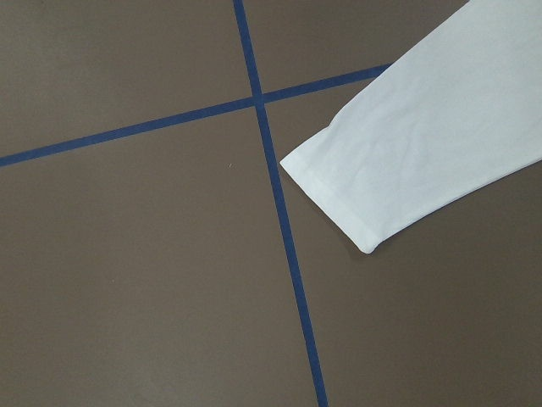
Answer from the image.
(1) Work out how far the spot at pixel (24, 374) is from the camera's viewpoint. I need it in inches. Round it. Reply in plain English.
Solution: The image puts the spot at pixel (24, 374) at a depth of 17in.
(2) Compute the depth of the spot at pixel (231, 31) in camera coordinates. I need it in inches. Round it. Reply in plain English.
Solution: The camera's distance to the spot at pixel (231, 31) comes out to 16in.
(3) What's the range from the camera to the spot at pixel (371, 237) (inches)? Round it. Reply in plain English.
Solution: From the lens, the spot at pixel (371, 237) is about 16in away.
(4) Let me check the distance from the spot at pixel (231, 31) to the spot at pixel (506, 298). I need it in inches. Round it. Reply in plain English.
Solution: A string stretched from the spot at pixel (231, 31) to the spot at pixel (506, 298) would measure 15in.
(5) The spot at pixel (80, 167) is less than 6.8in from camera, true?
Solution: No
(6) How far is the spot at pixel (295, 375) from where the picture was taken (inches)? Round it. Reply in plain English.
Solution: As far as I can tell, the spot at pixel (295, 375) is 16in from the camera.
